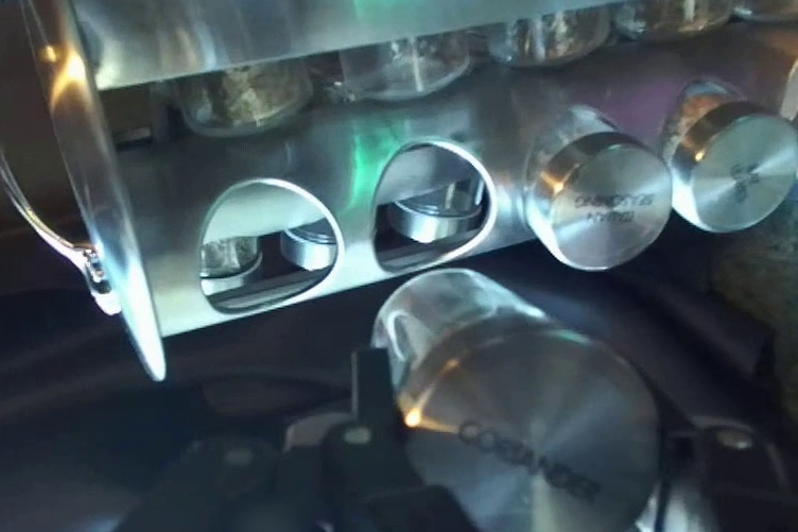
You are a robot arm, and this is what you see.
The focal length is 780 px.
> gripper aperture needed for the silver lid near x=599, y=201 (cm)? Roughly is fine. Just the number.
4
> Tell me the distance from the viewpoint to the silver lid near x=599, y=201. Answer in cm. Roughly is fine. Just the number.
25
